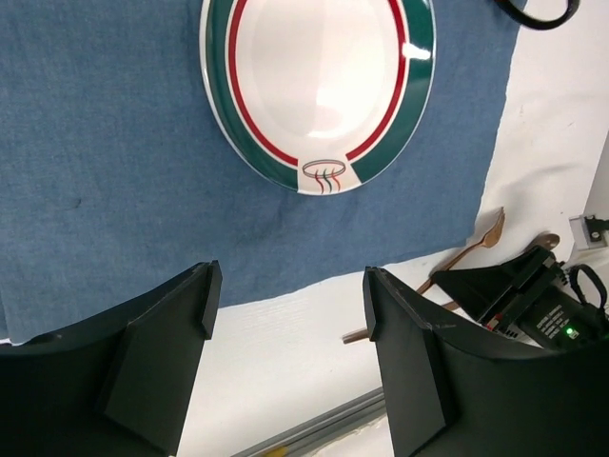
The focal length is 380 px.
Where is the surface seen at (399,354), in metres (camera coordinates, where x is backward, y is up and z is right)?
(-0.102, -0.034, 0.026)

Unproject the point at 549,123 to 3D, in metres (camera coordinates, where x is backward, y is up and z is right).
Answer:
(-0.472, 0.139, 0.313)

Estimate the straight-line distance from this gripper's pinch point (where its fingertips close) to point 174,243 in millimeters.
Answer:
151

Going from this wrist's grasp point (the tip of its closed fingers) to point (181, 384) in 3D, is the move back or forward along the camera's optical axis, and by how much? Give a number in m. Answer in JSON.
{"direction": "back", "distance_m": 0.034}

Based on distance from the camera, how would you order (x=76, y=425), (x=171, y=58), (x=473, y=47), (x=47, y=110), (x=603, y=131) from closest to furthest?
(x=76, y=425) → (x=47, y=110) → (x=171, y=58) → (x=473, y=47) → (x=603, y=131)

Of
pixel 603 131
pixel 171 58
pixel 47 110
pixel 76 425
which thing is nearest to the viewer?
pixel 76 425

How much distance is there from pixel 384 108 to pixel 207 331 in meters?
0.26

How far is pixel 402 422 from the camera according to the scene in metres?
0.10

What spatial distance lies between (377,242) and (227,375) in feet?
0.63

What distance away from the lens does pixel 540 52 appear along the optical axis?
0.42 m

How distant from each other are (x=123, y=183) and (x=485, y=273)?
1.184 feet

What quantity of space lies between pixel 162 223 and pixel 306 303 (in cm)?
16.4

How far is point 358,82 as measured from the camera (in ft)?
1.00

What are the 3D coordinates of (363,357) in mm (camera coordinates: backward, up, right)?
(-441, -148, 70)

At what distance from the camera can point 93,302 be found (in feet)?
0.84

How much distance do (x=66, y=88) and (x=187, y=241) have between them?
12.1 cm

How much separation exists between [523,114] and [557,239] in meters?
0.23

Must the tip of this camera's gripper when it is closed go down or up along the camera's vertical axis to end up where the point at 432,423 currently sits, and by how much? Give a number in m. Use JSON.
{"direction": "down", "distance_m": 0.022}

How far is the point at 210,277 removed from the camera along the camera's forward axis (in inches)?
5.75

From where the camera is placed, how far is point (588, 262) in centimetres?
36.0

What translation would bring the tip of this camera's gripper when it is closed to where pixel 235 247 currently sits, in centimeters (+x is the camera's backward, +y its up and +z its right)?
(-14.6, 0.5, -4.8)

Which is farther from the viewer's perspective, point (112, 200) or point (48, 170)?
point (112, 200)

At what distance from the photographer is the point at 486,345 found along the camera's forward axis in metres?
0.07

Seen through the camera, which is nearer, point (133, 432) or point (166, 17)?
point (133, 432)

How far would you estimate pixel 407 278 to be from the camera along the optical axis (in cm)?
43.3

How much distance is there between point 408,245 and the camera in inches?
15.73

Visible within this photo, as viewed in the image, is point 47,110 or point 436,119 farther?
point 436,119
